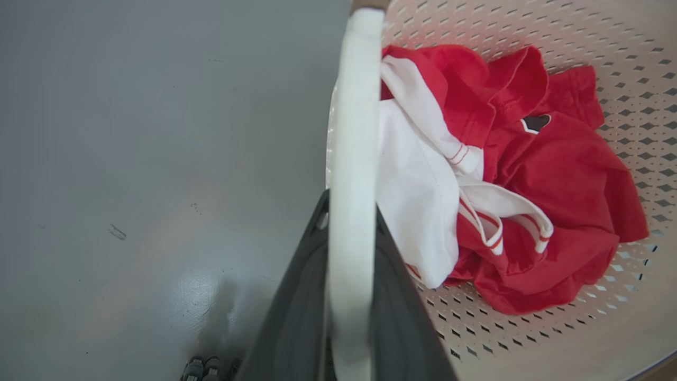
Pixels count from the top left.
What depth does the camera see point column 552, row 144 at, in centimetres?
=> About 20.7 cm.
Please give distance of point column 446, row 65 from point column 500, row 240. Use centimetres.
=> About 12.8 cm.
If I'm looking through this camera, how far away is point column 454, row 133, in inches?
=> About 7.5 in.
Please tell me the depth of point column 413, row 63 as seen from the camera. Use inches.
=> About 6.4 in.
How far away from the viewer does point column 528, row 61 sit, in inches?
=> About 7.6 in.
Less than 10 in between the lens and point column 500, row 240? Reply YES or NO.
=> YES.
